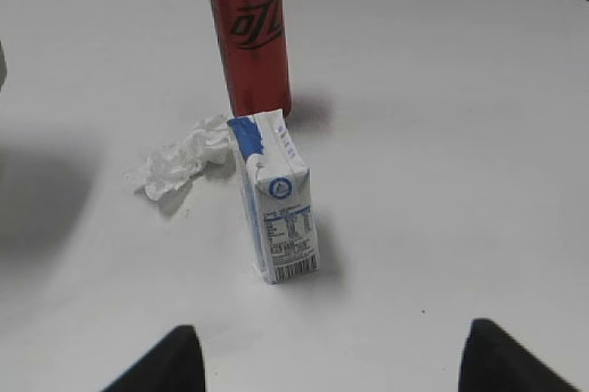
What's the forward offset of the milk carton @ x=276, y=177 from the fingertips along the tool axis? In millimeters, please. 213 mm
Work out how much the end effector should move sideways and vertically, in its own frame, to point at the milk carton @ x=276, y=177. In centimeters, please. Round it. Left 3 cm; down 2 cm
